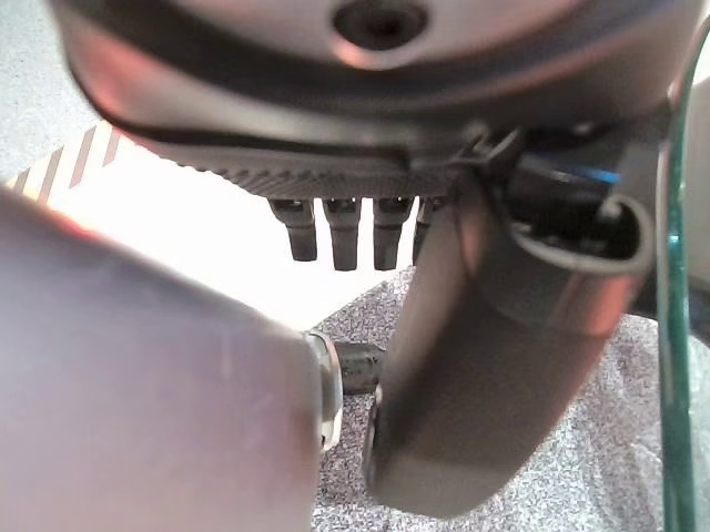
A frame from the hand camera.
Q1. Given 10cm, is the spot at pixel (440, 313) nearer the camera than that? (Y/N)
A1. Y

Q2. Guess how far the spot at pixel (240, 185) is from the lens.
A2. 8.1cm

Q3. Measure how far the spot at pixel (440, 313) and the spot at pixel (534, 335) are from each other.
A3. 2.0cm

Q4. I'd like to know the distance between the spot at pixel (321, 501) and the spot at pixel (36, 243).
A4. 48.9cm

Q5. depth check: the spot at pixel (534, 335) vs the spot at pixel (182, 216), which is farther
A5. The spot at pixel (182, 216)

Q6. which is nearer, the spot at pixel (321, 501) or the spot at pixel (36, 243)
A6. The spot at pixel (36, 243)

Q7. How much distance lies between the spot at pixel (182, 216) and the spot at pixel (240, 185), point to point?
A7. 56.4cm

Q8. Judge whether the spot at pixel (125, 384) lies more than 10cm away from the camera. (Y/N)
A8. N

